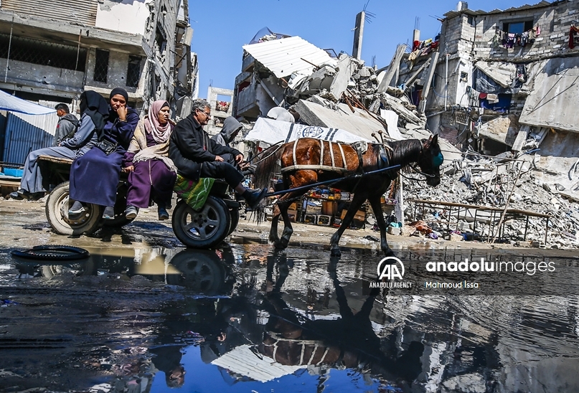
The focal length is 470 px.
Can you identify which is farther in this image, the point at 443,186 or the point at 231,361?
the point at 443,186

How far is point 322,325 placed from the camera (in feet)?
11.5

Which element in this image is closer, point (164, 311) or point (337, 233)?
point (164, 311)

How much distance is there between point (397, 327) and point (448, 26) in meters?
35.0

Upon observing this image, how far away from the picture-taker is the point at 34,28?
18.6 m

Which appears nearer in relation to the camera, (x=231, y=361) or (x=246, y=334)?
(x=231, y=361)

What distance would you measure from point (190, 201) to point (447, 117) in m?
30.2

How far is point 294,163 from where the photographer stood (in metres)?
7.56

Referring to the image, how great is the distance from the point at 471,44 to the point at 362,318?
34.0 m

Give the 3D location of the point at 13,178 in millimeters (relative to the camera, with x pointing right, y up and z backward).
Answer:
(-7149, 455, -12446)

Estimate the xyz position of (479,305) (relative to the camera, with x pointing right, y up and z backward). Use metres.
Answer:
(1.95, -1.12, -4.75)

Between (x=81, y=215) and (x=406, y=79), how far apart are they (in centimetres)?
3337

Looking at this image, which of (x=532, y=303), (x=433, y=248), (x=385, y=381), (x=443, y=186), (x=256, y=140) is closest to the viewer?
(x=385, y=381)

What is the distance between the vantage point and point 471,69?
107ft

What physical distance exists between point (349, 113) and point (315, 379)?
1794 centimetres

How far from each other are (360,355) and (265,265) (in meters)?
3.00

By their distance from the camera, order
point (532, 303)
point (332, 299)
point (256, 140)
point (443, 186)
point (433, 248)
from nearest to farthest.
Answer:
point (332, 299) → point (532, 303) → point (433, 248) → point (256, 140) → point (443, 186)

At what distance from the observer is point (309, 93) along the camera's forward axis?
65.1ft

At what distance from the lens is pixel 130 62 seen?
20.8m

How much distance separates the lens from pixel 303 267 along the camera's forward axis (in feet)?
19.8

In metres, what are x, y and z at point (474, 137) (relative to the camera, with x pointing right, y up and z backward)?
(12.62, 4.03, -31.49)

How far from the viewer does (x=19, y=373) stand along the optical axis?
2.19 meters

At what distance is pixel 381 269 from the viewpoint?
254 inches
